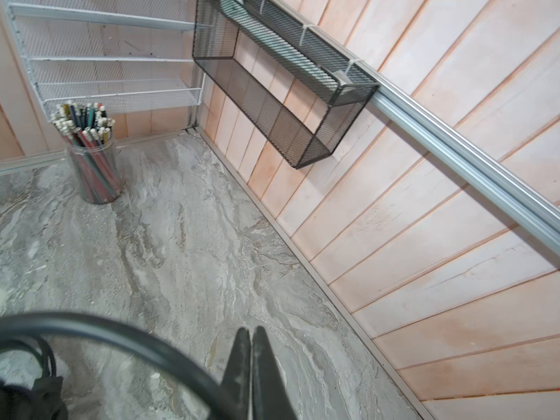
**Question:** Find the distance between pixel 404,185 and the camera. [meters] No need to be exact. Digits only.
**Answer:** 0.44

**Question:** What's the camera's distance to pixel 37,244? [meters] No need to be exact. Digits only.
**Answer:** 0.38

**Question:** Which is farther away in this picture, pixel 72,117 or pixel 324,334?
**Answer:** pixel 324,334

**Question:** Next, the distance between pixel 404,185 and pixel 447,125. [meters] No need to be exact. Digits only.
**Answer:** 0.11

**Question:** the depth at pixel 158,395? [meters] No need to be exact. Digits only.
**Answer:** 0.35

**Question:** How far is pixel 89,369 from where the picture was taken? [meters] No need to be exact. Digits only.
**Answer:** 0.33

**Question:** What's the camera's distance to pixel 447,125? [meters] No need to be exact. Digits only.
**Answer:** 0.36

